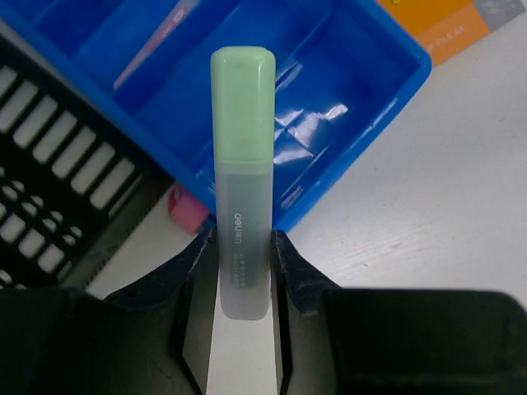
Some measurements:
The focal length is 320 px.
I'm curious how wide the green highlighter @ (240, 164) is.
0.023 m
dist the green highlighter @ (240, 164) to the blue tray @ (387, 99)?
0.192 m
I want the one farther from the camera, the black file rack @ (58, 182) or the green highlighter @ (240, 164).
the black file rack
The blue tray @ (387, 99) is how far from the camera?
0.263 m
Find the real distance, not the image one, between the desk @ (428, 206) and the black file rack @ (58, 182).
0.377 m
Give the depth of the desk @ (428, 206) relative to the camera.
0.333 m
